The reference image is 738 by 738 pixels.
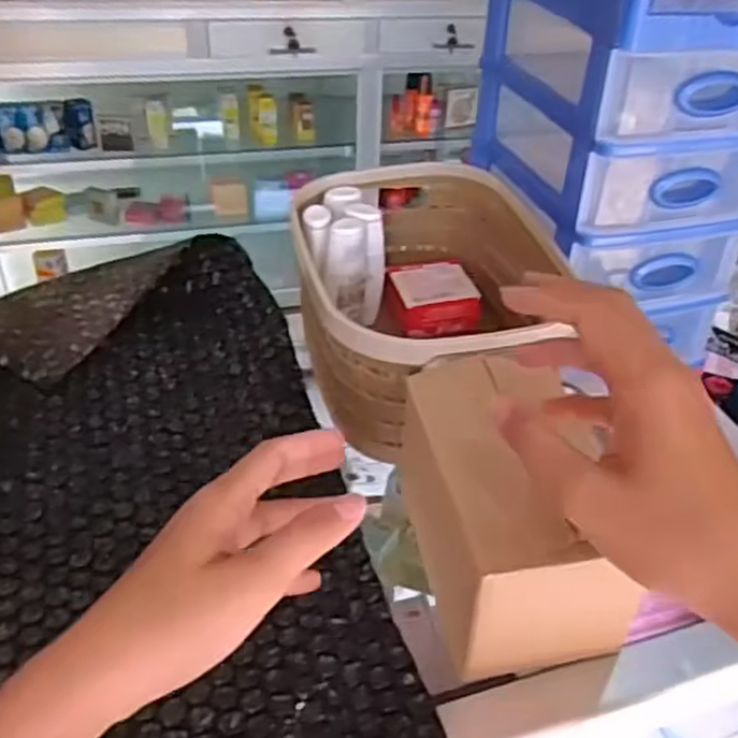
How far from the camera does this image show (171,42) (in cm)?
157.3

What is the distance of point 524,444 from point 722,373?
46.9 cm

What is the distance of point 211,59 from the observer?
160.8cm

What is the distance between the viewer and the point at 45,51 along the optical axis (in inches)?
64.52

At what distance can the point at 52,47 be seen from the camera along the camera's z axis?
64.26 inches

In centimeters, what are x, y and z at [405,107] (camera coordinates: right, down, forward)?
(8.9, -62.0, 184.0)

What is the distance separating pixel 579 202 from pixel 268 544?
0.281 metres

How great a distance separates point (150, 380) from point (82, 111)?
4.438 feet

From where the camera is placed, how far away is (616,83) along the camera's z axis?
417mm

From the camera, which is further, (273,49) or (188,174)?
(188,174)

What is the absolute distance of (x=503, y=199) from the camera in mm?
540

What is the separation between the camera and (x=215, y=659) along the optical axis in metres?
0.284

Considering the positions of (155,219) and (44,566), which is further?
(155,219)

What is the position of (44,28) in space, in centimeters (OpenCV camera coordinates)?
(-66.4, -70.2, 163.3)

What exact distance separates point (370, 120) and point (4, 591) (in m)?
1.543

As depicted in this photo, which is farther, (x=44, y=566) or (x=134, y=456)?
(x=134, y=456)

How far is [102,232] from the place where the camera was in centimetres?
181.7

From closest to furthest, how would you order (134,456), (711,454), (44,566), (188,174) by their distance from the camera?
(711,454) → (44,566) → (134,456) → (188,174)

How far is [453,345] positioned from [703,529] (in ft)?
0.585

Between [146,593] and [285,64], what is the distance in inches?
61.08

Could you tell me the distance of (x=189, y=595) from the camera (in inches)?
11.31

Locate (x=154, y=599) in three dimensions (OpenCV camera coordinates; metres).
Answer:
(-0.075, 0.081, 0.283)

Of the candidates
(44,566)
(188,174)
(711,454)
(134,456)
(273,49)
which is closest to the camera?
(711,454)
